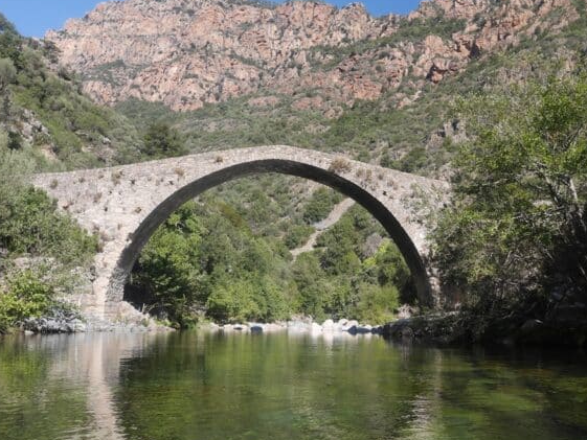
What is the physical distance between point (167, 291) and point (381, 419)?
21407mm

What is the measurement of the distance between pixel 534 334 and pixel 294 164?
10.4 metres

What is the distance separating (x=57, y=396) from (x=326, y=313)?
137ft

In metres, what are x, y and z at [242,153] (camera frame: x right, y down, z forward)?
(-1.73, -2.27, 20.12)

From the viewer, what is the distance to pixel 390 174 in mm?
20463

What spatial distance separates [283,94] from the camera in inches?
3020

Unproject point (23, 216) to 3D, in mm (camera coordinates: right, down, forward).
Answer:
(-7890, -93, 17568)

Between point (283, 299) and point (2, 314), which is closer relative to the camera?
point (2, 314)

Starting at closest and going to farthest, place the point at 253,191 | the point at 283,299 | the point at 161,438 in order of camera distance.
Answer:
the point at 161,438 < the point at 283,299 < the point at 253,191

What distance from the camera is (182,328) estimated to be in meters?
25.7

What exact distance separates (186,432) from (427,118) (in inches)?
2003

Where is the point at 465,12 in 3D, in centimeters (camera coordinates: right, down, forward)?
(1992, -2417, 6832)

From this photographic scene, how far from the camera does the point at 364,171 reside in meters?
20.3

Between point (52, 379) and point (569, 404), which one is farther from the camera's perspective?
point (52, 379)

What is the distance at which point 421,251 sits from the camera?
19697 mm

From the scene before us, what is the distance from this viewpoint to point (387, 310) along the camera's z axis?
27.4 metres

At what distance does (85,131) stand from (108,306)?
23928 millimetres

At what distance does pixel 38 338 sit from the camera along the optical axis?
550 inches

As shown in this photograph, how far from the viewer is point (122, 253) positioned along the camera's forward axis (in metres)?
19.4

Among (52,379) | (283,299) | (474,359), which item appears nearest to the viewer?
(52,379)

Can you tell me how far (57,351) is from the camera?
10.6 metres

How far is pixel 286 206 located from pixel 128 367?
2185 inches

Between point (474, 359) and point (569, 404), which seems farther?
point (474, 359)
